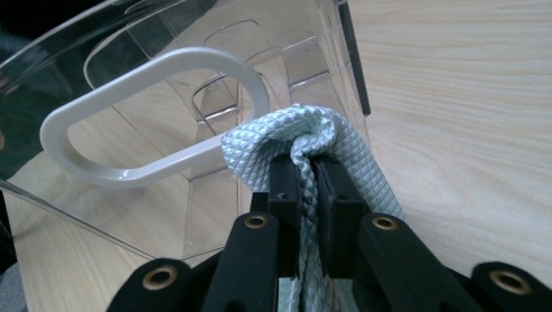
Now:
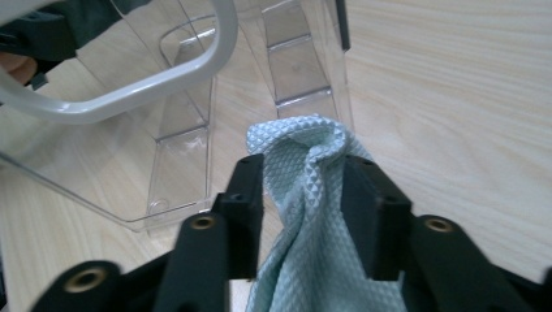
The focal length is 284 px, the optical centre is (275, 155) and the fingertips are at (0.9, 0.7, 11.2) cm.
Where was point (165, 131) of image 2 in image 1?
[198, 171]
